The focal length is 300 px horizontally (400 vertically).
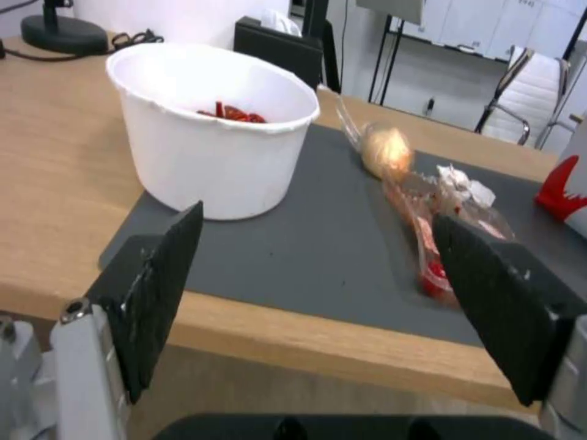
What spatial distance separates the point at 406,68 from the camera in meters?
2.92

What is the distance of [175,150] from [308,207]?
0.17 m

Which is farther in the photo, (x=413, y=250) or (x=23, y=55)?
(x=23, y=55)

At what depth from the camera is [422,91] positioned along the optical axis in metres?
3.01

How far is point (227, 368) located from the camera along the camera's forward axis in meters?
1.06

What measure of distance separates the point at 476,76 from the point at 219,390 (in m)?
3.19

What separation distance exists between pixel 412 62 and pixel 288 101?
9.639ft

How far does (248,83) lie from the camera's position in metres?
0.44

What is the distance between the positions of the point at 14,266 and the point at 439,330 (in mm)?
369

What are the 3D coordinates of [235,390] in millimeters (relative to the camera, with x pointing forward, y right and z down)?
(1012, -198, 433)

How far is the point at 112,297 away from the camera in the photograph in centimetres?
7.6

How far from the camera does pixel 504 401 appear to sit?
0.26 metres

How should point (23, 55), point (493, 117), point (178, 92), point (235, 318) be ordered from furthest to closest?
point (493, 117)
point (23, 55)
point (178, 92)
point (235, 318)

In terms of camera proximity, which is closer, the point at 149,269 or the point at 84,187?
the point at 149,269

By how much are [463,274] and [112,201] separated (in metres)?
0.33

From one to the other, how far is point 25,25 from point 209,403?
86.4cm

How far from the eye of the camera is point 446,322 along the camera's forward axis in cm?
29.1

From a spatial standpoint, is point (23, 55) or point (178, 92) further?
point (23, 55)

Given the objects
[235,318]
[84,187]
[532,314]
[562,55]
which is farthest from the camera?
[562,55]

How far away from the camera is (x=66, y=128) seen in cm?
39.2

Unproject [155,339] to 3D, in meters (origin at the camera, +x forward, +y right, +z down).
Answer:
(0.090, -0.042, 0.027)

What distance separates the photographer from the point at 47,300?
228mm

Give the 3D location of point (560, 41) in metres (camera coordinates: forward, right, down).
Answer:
(2.756, 2.488, -1.251)
